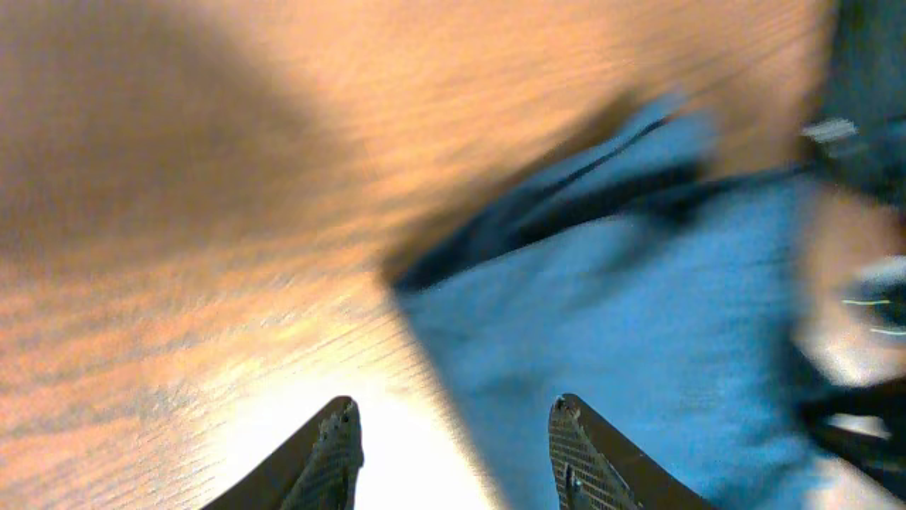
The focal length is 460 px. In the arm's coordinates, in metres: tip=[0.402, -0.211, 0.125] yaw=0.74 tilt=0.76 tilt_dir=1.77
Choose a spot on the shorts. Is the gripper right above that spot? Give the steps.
Shorts: at (651, 326)
Spot straight below the gripper: (327, 372)
Gap right in the picture ≈ 0.198 m
Gap up in the picture ≈ 0.024 m
Picture right, in the arm's axes = (cos(yaw), sin(yaw)) = (cos(0.74), sin(0.74)) = (0.738, 0.674)
Picture up, in the arm's axes = (-sin(yaw), cos(yaw)) = (-0.674, 0.738)
Move = gap right × picture right + gap up × picture up = 0.198 × (0.738, 0.674) + 0.024 × (-0.674, 0.738) = (0.130, 0.151) m
New position = tip + move = (0.402, -0.211) + (0.130, 0.151) = (0.532, -0.060) m
Length of the move = √(0.130² + 0.151²) = 0.199 m
Lined up (within 0.02 m)? 0.199 ≥ 0.02, so no
